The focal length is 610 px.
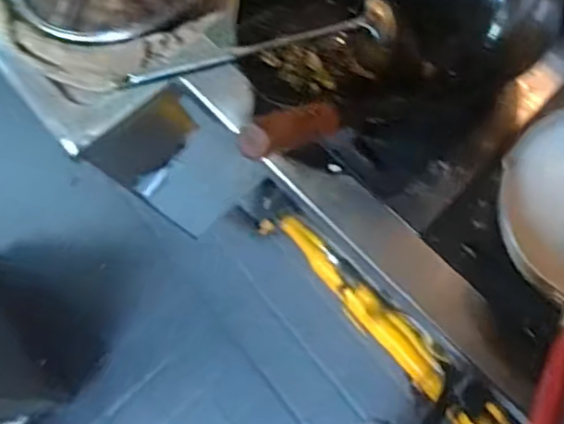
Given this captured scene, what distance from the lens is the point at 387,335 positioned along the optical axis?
4.174ft

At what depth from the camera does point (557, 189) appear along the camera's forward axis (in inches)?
23.84

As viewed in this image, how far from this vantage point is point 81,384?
1.594 m

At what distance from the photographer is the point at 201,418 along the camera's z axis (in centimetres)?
151.2

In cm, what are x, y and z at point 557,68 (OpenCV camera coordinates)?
(35.9, -18.3, 73.3)

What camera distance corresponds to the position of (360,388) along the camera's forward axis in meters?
1.371

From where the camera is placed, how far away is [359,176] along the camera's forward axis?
71.1cm

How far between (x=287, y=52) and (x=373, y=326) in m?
0.716

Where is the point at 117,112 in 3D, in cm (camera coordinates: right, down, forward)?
(-20.8, -13.8, 88.0)

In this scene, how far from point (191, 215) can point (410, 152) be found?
55.7 centimetres

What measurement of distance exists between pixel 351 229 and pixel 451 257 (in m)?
0.517

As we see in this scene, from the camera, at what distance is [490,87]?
27.44 inches

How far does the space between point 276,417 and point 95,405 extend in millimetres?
392

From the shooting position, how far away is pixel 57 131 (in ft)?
2.992

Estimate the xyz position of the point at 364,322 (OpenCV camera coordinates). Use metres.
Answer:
(0.175, 0.217, 1.287)

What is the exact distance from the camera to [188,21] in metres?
0.889

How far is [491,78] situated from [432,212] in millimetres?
180
